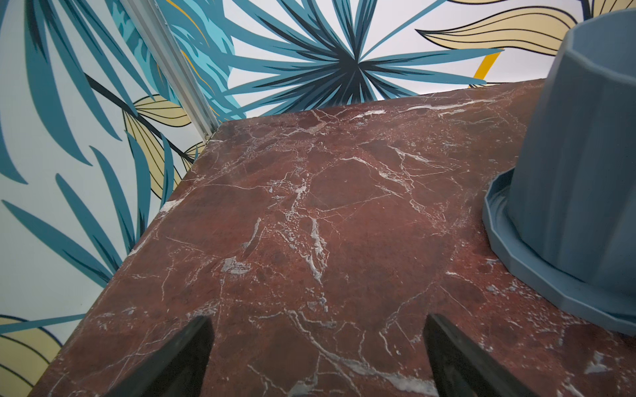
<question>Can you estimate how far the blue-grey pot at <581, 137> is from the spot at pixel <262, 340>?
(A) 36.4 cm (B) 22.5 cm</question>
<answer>B</answer>
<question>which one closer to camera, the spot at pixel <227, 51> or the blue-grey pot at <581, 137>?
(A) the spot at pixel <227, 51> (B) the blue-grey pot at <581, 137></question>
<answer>B</answer>
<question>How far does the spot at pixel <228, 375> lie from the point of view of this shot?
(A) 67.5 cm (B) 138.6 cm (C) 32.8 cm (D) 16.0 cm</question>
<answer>D</answer>
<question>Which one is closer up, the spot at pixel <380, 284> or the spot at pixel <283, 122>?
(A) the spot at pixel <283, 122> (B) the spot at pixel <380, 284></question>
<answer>B</answer>
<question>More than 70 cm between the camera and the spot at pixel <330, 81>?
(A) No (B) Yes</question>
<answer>A</answer>
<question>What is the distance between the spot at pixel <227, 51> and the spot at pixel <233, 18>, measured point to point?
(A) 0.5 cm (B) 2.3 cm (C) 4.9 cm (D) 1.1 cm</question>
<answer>C</answer>
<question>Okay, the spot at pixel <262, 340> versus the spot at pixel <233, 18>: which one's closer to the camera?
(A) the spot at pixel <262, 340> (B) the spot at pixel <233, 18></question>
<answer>A</answer>
